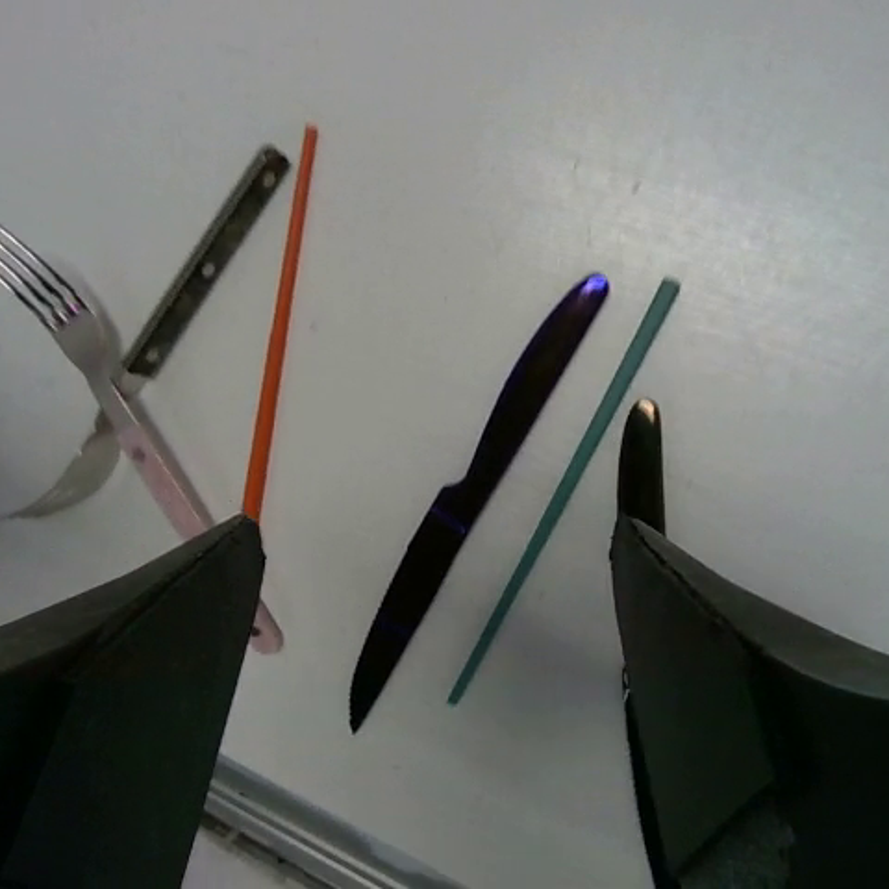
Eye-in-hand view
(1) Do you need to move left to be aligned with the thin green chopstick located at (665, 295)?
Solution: No.
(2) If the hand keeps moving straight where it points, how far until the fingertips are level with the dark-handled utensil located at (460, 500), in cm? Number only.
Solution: 8.8
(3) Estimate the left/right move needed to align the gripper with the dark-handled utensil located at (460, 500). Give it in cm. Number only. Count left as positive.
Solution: -0.3
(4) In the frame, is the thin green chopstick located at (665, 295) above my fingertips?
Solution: Yes.
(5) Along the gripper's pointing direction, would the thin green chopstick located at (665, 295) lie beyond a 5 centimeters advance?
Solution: Yes.
